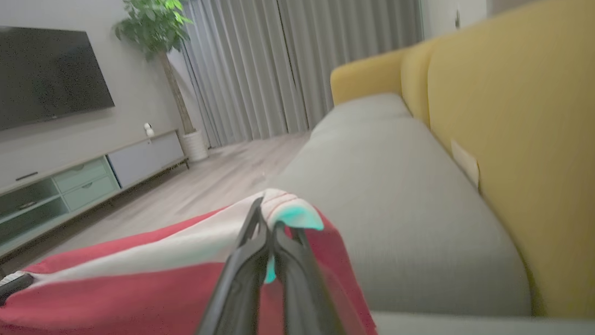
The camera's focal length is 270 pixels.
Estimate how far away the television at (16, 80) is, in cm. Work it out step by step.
Real size ≈ 74.3 cm
Endpoints: (5, 26), (26, 123)
Size in pixels = √((26 − 5)² + (123 − 26)²) = 99 px
Distance from the camera = focal length × real size / size in pixels = 270 × 74.3 / 99 = 202.6 cm
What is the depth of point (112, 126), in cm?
278.9
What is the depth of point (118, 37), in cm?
294.3
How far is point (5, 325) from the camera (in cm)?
19.6
